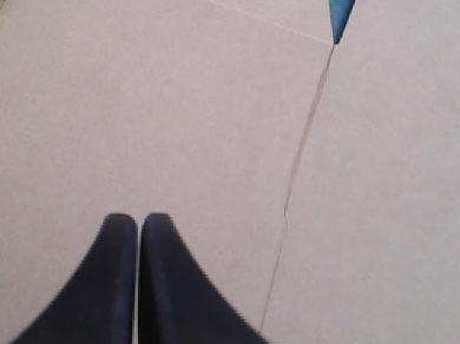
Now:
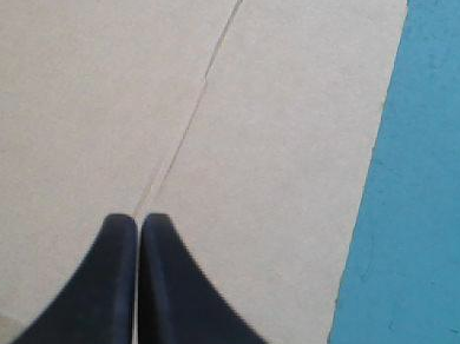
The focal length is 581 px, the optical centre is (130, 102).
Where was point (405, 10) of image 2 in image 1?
out of view
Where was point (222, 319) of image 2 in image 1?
on the gripper
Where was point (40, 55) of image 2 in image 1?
[84, 213]
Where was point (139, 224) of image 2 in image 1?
on the gripper
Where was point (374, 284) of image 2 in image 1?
out of view
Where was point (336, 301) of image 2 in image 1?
out of view
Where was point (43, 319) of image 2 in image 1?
on the gripper
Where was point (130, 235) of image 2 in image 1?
on the gripper
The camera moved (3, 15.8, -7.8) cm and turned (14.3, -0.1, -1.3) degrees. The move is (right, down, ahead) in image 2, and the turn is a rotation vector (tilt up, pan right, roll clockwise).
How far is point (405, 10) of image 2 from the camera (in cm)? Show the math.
Match in image 1: out of view, so can't triangulate
Depth by eye ≈ 38.6 cm
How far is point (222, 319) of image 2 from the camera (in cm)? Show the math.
Match in image 1: it moves with the camera, so can't triangulate
Depth by eye ≈ 8.1 cm
